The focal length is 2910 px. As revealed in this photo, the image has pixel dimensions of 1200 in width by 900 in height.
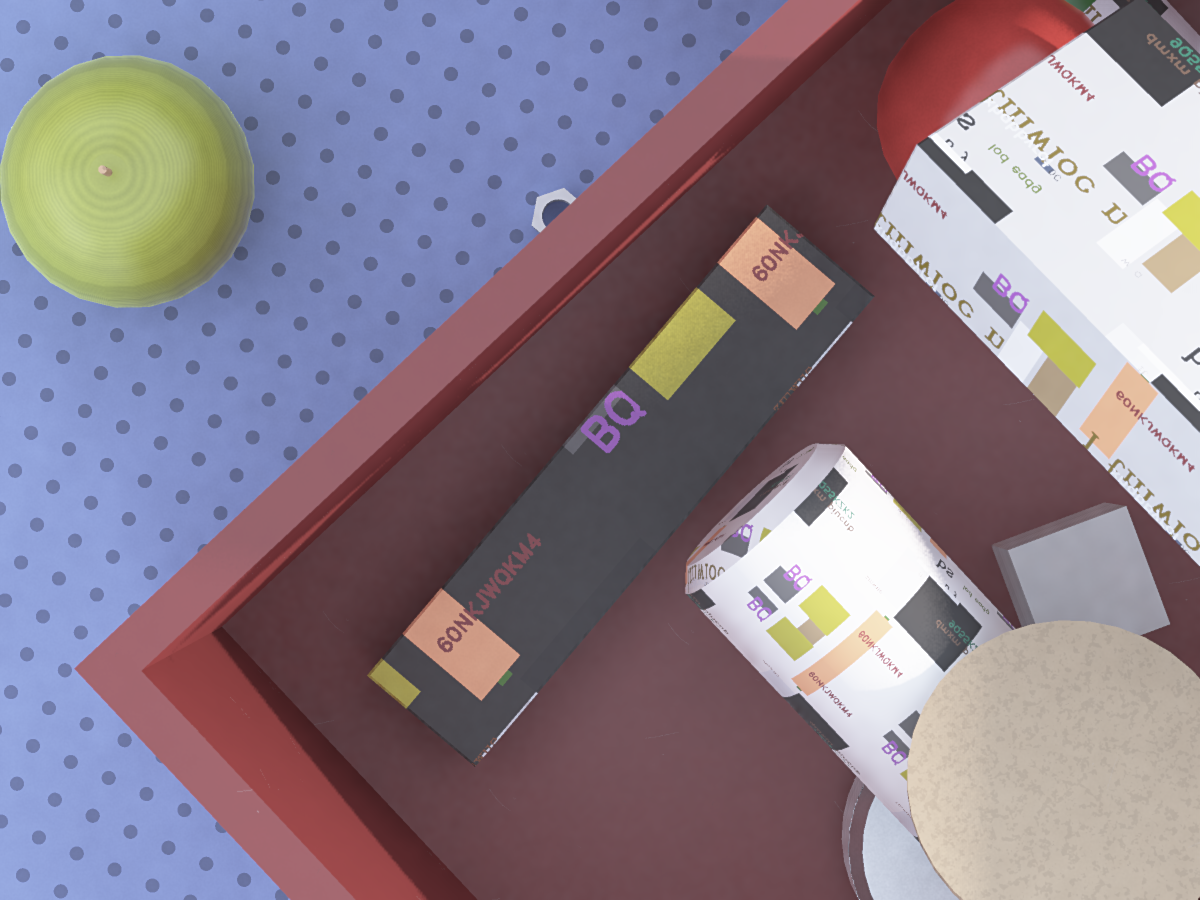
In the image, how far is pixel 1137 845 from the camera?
822mm

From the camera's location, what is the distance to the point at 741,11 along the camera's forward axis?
37.44 inches

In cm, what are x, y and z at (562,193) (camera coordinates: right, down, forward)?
(-1.2, -8.3, 94.3)

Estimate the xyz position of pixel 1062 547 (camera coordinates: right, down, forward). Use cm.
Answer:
(14.5, 3.1, 91.0)

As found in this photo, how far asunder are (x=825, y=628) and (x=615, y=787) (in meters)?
0.134

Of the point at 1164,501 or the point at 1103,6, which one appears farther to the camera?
the point at 1103,6

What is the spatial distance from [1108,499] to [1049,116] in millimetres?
209

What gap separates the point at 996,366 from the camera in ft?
3.114

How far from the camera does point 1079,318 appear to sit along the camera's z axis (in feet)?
2.453

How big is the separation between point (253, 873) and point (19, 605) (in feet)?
0.383

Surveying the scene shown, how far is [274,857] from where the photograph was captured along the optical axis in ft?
2.571

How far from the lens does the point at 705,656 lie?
0.950 m

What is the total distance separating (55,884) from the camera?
95.4cm

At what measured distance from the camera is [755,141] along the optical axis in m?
0.948

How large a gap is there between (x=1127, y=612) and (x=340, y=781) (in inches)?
9.92

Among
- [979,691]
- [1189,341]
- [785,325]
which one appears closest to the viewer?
[1189,341]

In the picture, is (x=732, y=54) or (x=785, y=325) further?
(x=785, y=325)

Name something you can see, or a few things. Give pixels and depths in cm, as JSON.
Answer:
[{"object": "block", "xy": [1082, 572], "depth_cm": 91.0}]
